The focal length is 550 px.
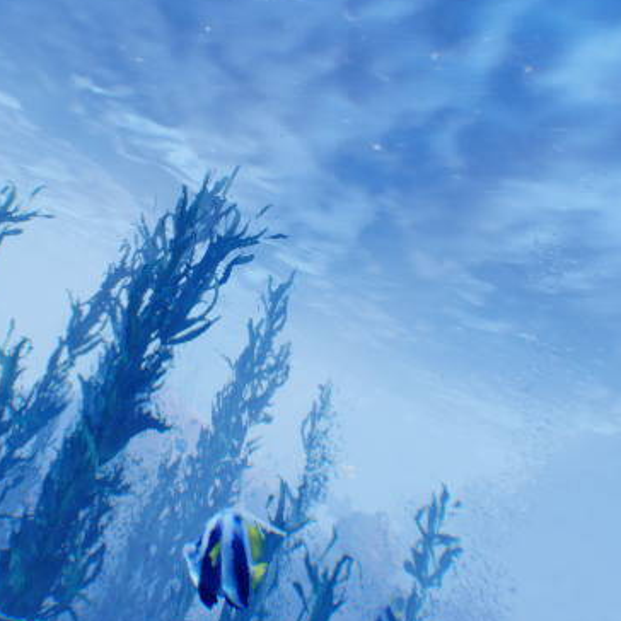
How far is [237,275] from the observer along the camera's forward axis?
99.9 feet

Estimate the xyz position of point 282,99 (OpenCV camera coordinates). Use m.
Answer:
(-0.70, -4.99, 12.42)

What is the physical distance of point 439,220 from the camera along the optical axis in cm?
1578

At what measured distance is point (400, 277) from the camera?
21.3 m

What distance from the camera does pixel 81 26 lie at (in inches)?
473

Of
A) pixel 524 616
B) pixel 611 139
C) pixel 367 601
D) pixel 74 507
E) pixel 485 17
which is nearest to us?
pixel 74 507

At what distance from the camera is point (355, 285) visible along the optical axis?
2433 cm

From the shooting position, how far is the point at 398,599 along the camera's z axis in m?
10.6

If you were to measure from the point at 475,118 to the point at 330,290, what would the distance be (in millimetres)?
15977

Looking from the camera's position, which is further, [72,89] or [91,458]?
[72,89]

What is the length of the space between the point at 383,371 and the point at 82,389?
34529 millimetres

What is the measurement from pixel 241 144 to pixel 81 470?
11.4m

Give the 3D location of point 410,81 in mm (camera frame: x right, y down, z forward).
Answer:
(1868, -4456, 10498)

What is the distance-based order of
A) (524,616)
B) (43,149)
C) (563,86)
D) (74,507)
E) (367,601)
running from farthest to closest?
1. (524,616)
2. (43,149)
3. (367,601)
4. (563,86)
5. (74,507)

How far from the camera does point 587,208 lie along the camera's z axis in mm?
12885

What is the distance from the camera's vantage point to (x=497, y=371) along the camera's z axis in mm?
29404

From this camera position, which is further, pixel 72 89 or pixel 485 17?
pixel 72 89

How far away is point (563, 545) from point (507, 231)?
23624 mm

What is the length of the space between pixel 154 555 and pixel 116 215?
67.2 feet

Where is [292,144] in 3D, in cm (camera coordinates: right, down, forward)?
(-53, -448, 1428)

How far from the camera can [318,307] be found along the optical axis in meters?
30.7

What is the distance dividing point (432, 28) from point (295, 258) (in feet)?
49.4

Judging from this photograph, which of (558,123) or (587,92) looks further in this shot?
(558,123)
